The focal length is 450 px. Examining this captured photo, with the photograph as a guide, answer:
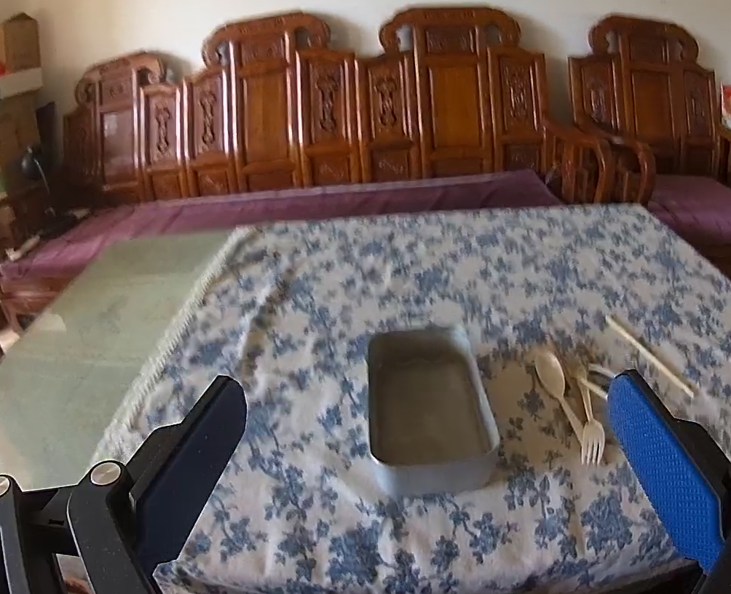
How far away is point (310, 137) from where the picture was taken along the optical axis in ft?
5.180

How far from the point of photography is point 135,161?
1.676 meters

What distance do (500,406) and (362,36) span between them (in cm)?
148.1

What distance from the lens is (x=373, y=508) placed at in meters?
0.401

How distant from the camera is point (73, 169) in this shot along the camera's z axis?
5.582ft

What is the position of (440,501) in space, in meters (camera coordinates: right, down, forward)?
(0.066, 0.200, 0.400)

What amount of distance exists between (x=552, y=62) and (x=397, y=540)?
5.538 ft

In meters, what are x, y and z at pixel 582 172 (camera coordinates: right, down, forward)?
(0.623, -0.356, 1.151)

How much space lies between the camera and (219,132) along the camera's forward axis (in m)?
1.606

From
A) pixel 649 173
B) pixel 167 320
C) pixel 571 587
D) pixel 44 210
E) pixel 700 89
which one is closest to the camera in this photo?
pixel 571 587

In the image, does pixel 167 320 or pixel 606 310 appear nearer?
pixel 606 310

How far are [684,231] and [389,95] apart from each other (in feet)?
3.611

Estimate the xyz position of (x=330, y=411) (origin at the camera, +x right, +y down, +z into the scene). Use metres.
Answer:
(-0.043, 0.136, 0.520)

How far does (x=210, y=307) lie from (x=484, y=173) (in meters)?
1.175

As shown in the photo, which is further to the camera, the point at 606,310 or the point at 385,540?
the point at 606,310

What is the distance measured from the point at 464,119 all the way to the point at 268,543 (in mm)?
1494

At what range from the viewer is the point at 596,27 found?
1.313 m

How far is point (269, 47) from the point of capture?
4.849 ft

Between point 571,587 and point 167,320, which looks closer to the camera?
point 571,587

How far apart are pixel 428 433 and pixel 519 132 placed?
53.48 inches

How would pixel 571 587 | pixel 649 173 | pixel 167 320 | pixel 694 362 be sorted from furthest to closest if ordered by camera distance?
pixel 649 173, pixel 167 320, pixel 694 362, pixel 571 587

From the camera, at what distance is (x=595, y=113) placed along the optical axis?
1432 millimetres

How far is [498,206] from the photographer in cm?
127.8
